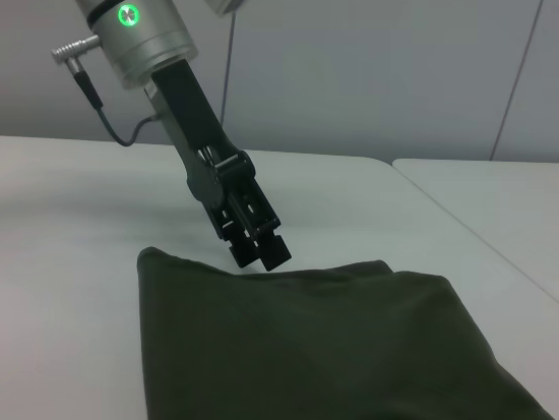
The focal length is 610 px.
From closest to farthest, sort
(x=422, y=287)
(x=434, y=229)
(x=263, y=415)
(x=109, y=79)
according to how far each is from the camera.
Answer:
(x=263, y=415)
(x=422, y=287)
(x=434, y=229)
(x=109, y=79)

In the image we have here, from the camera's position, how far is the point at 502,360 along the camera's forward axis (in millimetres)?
433

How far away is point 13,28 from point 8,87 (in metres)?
0.07

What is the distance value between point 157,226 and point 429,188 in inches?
13.91

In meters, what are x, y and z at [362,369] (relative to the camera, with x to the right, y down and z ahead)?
(0.052, 0.099, 0.383)

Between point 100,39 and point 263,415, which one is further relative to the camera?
point 100,39

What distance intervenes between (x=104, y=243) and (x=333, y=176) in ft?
1.03

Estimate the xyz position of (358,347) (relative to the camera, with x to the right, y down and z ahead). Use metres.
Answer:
(0.052, 0.090, 0.404)

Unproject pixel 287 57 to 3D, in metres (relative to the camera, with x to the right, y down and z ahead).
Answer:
(0.010, -0.191, 0.774)

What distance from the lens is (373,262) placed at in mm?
522

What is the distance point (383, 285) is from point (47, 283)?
248 mm

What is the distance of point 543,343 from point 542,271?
0.13m

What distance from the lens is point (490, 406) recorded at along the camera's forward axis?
374mm

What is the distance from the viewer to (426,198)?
2.321 ft

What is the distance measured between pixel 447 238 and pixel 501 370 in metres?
0.22

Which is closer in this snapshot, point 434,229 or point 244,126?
point 434,229

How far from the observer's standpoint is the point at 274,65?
77.4 cm

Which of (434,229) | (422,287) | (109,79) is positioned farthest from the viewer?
(109,79)

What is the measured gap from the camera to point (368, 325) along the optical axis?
42.8 cm

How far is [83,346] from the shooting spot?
38.1 centimetres

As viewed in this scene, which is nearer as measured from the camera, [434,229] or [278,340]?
[278,340]

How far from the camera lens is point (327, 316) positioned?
431mm

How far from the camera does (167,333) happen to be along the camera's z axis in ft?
1.27
